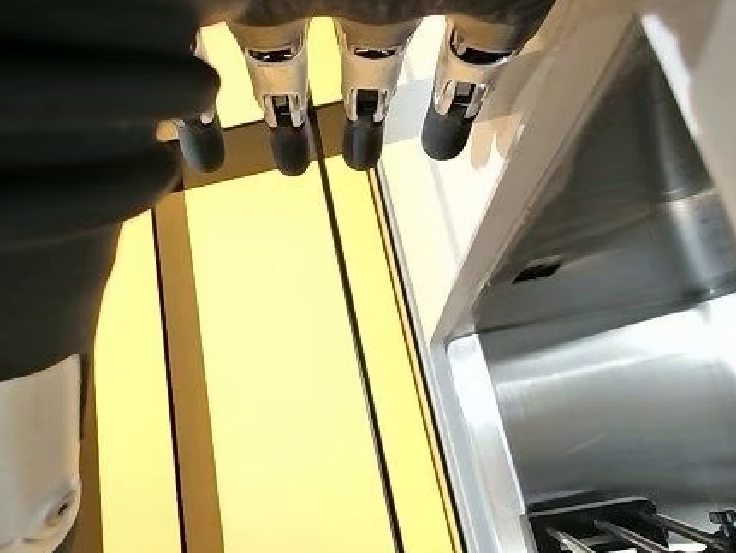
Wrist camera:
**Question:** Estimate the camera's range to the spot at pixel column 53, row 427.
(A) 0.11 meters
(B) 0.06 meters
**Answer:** B

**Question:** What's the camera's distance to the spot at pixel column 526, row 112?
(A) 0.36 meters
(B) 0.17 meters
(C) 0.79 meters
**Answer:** B

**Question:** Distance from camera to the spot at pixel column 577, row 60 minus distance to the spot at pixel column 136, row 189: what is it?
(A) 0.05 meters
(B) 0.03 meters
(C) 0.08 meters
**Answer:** C

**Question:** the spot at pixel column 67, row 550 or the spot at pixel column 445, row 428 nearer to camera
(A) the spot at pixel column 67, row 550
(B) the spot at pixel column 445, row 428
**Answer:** A

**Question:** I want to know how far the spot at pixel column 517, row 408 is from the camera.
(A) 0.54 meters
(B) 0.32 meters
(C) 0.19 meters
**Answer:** A

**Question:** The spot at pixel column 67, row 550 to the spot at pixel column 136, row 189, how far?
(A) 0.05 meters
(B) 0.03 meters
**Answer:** A

